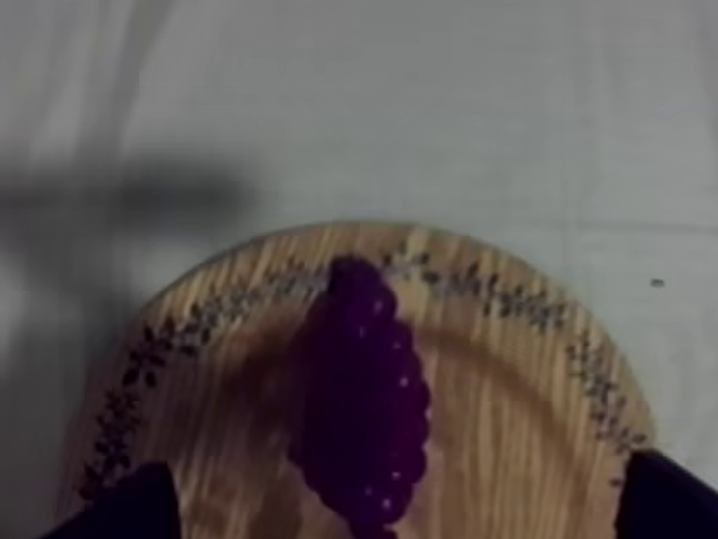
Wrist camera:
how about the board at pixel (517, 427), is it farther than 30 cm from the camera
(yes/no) yes
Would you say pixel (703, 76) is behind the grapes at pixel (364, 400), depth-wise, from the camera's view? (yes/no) yes
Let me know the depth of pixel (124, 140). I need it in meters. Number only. 0.345
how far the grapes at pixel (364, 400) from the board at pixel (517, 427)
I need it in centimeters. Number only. 8.9
